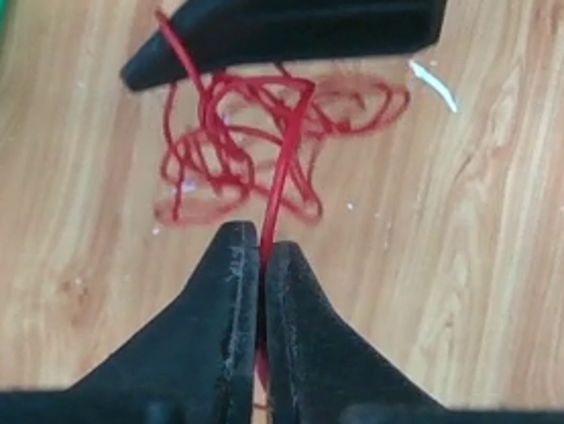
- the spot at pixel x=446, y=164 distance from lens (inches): 17.2
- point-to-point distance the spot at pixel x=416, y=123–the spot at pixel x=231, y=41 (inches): 9.6
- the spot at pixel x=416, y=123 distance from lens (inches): 17.3
